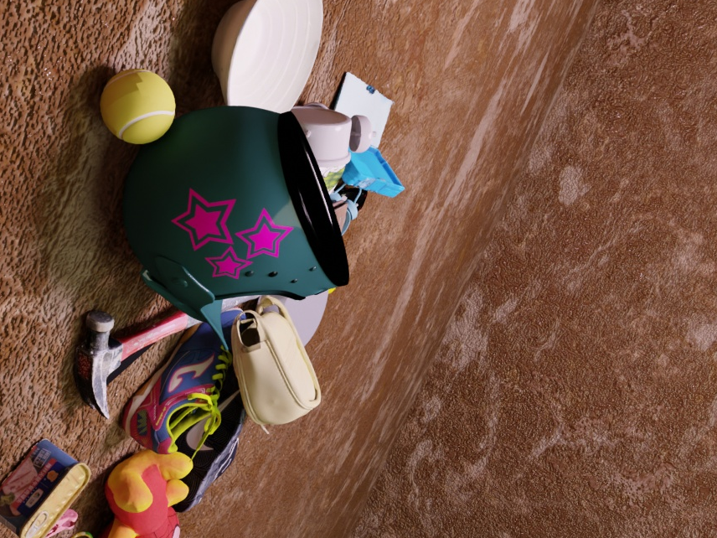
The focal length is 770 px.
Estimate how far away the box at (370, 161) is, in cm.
122.0
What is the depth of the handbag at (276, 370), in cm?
109.3
